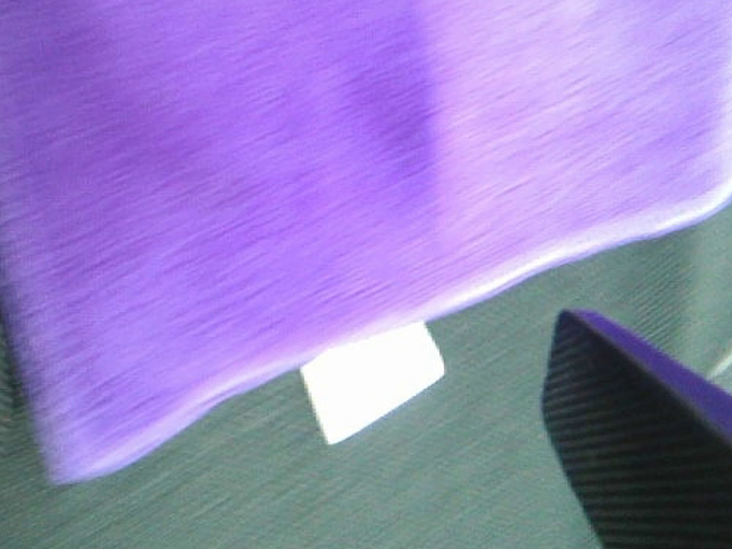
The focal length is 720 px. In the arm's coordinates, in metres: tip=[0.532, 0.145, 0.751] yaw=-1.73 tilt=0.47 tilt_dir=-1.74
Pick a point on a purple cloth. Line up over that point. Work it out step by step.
Purple cloth: at (285, 105)
Where the gripper would land: (231, 311)
Gap right in the image ≈ 0.011 m
Gap up in the image ≈ 0.039 m
Image right, in the arm's axes = (cos(yaw), sin(yaw)) = (cos(-1.73), sin(-1.73)) = (-0.159, -0.987)
Image up, in the arm's axes = (-sin(yaw), cos(yaw)) = (0.987, -0.159)
Move = gap right * image right + gap up * image up = 0.011 * (-0.159, -0.987) + 0.039 * (0.987, -0.159) = (0.037, -0.017) m
New position = tip + move = (0.532, 0.145) + (0.037, -0.017) = (0.569, 0.128) m
Distance to move = sqrt(0.037^2 + (-0.017)^2) = 0.041 m
Already lined up (within 0.02 m)? 0.041 >= 0.02, so no
